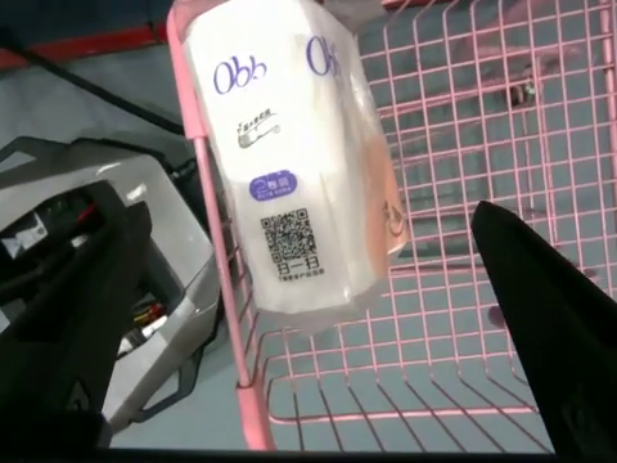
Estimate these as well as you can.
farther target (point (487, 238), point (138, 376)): point (138, 376)
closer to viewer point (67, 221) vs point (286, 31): point (286, 31)
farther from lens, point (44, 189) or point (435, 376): point (435, 376)
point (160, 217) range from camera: 0.721 meters
